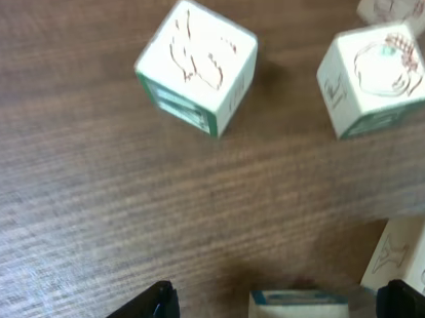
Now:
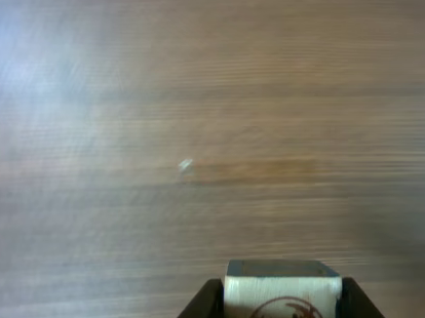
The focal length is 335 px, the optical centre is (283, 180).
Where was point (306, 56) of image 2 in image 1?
out of view
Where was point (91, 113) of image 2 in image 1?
out of view
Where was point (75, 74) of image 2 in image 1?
out of view
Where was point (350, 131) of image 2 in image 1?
out of view
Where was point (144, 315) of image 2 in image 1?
out of view
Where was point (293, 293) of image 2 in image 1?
moved
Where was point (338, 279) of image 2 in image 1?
on the gripper
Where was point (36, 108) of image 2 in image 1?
out of view
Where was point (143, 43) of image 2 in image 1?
out of view
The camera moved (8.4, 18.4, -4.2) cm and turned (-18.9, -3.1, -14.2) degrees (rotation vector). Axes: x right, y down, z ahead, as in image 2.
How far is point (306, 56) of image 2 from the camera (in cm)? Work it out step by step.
In image 1: out of view, so can't triangulate
Estimated depth ≈ 20.7 cm
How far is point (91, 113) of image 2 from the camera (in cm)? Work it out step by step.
In image 1: out of view, so can't triangulate
Estimated depth ≈ 20.3 cm
